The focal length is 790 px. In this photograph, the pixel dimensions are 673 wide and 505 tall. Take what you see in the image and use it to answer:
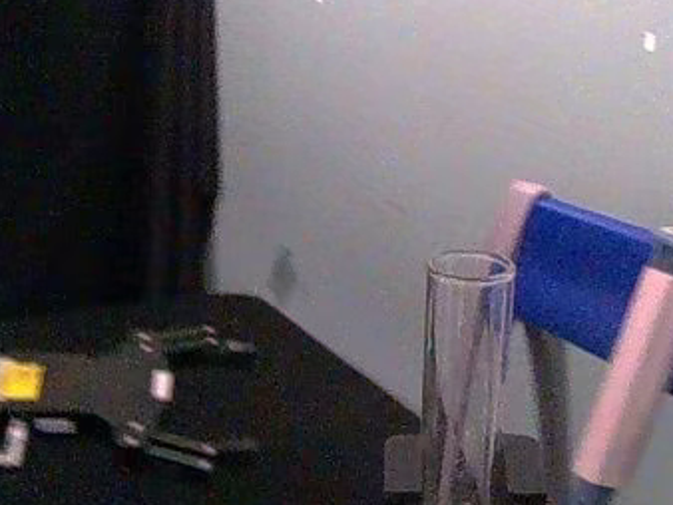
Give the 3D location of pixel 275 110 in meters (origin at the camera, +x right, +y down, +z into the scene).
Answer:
(-0.071, -0.172, 0.949)

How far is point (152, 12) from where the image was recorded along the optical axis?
41.44 inches

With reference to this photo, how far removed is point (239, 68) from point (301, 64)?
169mm

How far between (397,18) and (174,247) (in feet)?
1.787

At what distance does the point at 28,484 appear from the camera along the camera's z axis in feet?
2.062

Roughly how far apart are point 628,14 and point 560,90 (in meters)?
0.078

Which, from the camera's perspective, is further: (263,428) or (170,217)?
(170,217)

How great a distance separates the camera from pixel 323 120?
0.853 m

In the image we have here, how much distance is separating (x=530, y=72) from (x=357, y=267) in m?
0.318

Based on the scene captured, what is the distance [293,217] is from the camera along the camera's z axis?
938 mm

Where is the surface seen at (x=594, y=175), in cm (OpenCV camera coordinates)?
(18.2, -5.4, 53.5)

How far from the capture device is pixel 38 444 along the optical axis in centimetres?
68.4

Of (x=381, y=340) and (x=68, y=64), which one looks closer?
(x=381, y=340)

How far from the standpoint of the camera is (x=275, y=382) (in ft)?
2.634

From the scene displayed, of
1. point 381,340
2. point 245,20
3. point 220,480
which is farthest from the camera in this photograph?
point 245,20

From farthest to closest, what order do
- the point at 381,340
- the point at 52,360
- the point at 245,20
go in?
the point at 245,20
the point at 381,340
the point at 52,360

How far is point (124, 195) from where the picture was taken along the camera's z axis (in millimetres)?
1113

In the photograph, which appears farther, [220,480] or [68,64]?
[68,64]

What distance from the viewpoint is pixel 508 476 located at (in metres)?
0.144

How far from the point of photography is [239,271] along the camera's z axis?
1.098 meters

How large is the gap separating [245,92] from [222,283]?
293 mm

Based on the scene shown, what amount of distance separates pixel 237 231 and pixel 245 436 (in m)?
0.432

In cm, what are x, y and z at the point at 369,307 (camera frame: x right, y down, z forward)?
(3.5, 5.6, 81.6)
